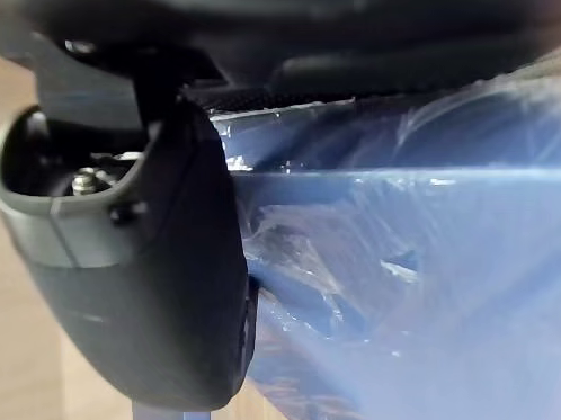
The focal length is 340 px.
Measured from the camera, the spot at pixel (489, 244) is 6.9 cm away.
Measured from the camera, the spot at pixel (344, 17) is 4.7 cm away.
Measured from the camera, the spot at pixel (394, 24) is 4.8 cm away.
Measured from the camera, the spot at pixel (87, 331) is 6.6 cm away.
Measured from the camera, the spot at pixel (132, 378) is 7.6 cm away.
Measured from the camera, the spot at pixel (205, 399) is 8.7 cm away.
